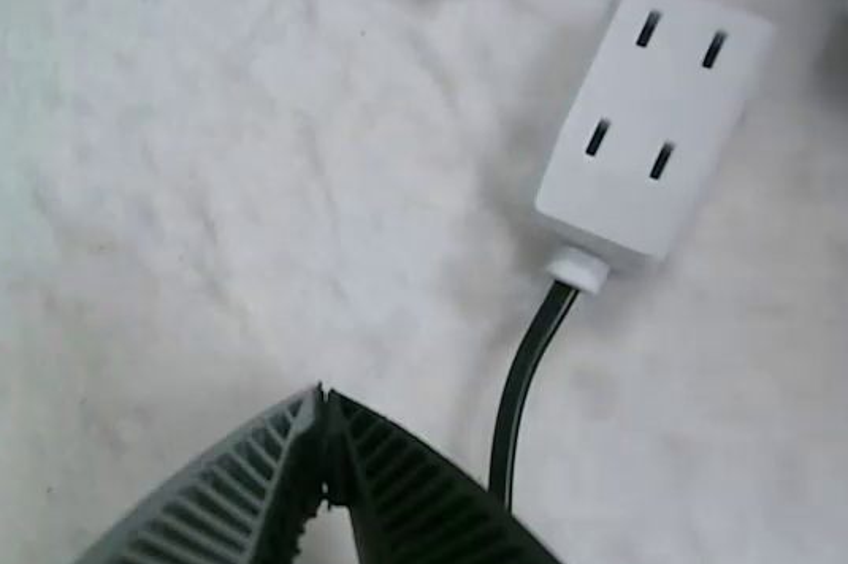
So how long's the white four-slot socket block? 4.5 cm.
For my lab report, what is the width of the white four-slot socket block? 2.5 cm.
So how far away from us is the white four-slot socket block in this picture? 12.0 cm.
